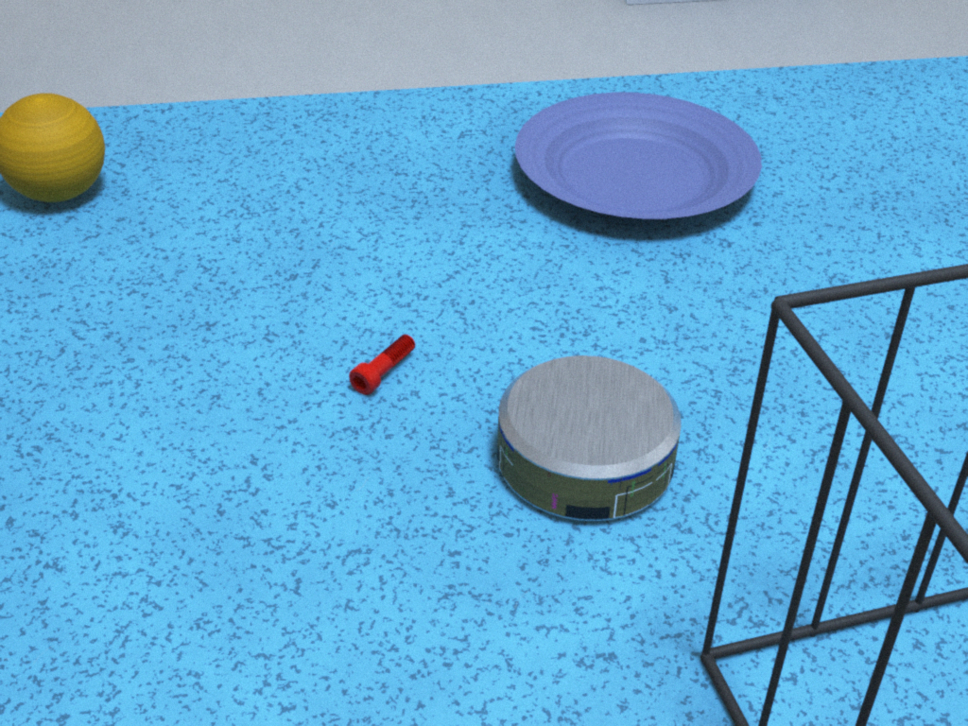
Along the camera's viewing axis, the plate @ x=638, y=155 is 33.3 inches out.
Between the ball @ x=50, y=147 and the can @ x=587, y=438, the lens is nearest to the can.
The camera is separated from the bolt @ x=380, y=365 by 26.2 inches.
